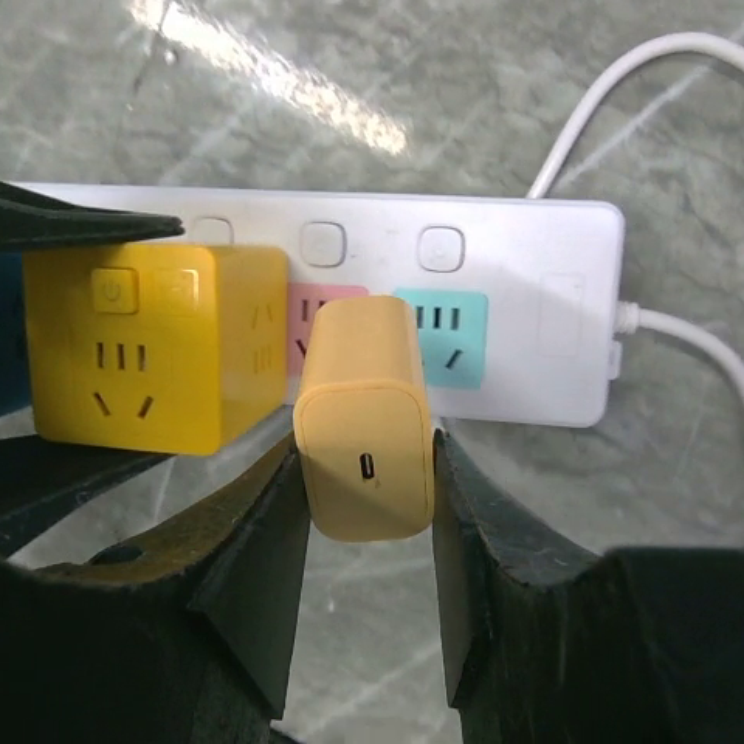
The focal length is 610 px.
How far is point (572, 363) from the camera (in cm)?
21.0
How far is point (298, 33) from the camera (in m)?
0.238
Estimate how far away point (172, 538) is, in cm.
8.4
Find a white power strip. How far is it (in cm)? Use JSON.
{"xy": [510, 279], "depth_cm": 20.6}
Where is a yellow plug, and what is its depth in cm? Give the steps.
Position in the image: (155, 340)
Edge pixels: (30, 348), (285, 348)
Size in pixels = 285 - 30 = 255 px
Real size ≈ 7.5 cm
Depth = focal length * real size / size in pixels = 610 * 7.5 / 255 = 17.9 cm
